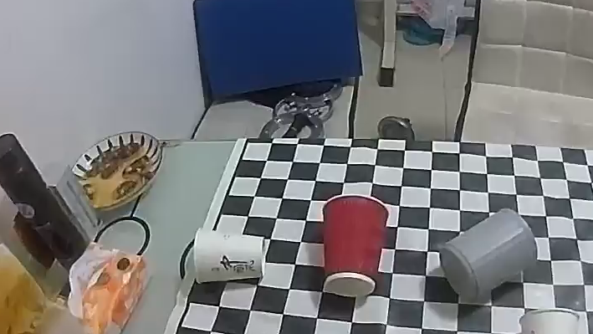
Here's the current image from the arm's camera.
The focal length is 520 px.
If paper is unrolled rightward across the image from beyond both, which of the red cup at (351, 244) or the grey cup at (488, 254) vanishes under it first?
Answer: the red cup
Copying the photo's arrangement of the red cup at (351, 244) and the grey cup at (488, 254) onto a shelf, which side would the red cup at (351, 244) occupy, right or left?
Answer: left
